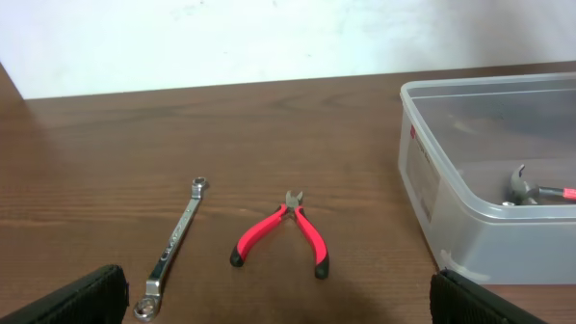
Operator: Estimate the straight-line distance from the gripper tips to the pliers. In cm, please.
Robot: I'd put it at 23.4 cm.
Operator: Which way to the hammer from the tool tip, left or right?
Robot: Confirmed: right.
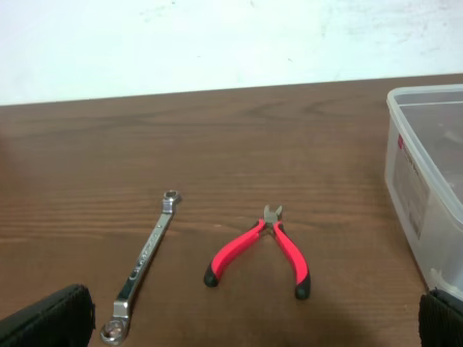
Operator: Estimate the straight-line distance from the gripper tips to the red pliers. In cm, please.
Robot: I'd put it at 23.4 cm.
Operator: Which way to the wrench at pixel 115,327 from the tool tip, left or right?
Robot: Confirmed: left.
